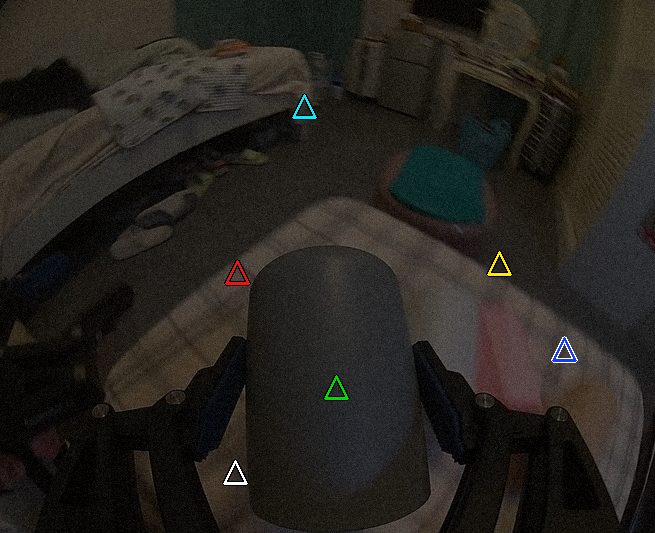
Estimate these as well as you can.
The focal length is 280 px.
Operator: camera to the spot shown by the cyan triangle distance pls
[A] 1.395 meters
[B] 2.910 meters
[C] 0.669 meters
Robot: A
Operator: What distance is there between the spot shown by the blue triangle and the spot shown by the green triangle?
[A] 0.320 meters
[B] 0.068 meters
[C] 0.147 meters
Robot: A
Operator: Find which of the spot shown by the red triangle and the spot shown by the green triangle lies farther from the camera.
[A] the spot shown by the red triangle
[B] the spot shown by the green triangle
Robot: A
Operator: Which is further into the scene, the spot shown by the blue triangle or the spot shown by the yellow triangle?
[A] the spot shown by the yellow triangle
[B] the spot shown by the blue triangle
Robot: A
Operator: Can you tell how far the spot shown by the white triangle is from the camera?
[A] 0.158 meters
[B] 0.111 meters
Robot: A
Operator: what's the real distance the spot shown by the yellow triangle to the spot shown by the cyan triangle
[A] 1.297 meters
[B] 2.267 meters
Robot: A
